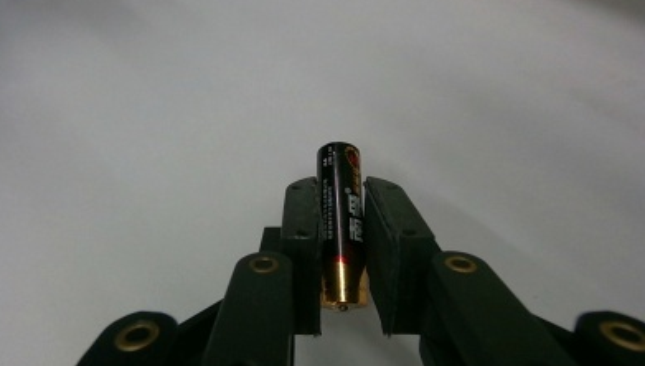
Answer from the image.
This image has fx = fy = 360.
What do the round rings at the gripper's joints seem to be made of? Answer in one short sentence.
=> They seem to be made of a brass-coloured metal.
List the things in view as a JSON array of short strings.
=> ["battery", "gripper", "white surface"]
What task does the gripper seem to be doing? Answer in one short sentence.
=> It seems to be grasping or picking up a battery.
Give me the depth of point (180, 93). Tell me briefly.
=> The depth of point (180, 93) is 16 cm.
Which one is more distant from the lens: point (611, 177) or the black battery at (342, 211)? Answer in a sentence.
=> In this photo, of point (611, 177) and the black battery at (342, 211), the more distant one is point (611, 177).
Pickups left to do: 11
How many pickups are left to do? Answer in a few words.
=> 11 pickups
Could you estimate how far point (421, 244) is from the camera? Answer in a sentence.
=> The estimated depth of point (421, 244) from the camera is 7 cm.
I'd like the distance from the camera to point (235, 45). Tell me briefly.
=> Point (235, 45) has a depth from the camera of 18 cm.
